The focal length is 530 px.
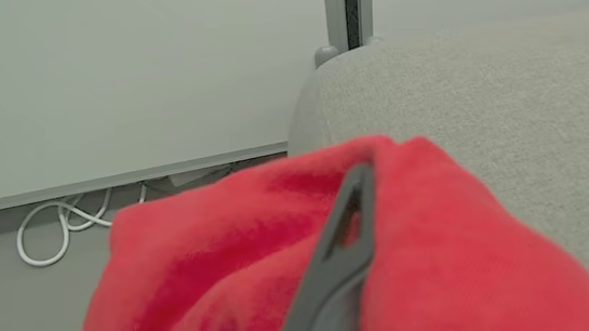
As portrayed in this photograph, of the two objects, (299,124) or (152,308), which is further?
(299,124)

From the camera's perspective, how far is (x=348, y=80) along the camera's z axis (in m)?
0.49

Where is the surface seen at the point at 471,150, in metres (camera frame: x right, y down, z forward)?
(0.120, -0.010, 0.348)

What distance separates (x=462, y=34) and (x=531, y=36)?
73 millimetres

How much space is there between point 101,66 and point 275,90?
0.25m

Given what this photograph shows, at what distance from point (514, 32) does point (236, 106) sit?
1.590 feet

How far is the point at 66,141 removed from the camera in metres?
0.86

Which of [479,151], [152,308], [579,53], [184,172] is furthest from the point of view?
[184,172]

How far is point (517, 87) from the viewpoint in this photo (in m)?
0.40

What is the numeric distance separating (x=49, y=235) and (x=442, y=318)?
96.0 centimetres

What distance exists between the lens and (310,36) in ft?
2.70

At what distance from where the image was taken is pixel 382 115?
417 mm

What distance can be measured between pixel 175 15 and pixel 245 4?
9.8 centimetres

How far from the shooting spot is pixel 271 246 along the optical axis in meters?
0.11

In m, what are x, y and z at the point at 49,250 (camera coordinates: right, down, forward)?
(-0.378, 0.131, 0.897)

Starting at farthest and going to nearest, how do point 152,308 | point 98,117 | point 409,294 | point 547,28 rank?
1. point 98,117
2. point 547,28
3. point 152,308
4. point 409,294

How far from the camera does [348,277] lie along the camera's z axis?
0.07 m

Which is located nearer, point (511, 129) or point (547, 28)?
point (511, 129)

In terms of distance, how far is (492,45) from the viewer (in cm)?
48.2

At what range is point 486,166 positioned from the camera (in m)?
0.33

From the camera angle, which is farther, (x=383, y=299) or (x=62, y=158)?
(x=62, y=158)

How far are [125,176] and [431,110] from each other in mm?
639

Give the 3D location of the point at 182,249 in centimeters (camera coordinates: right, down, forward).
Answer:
(-2.2, 1.7, 11.3)
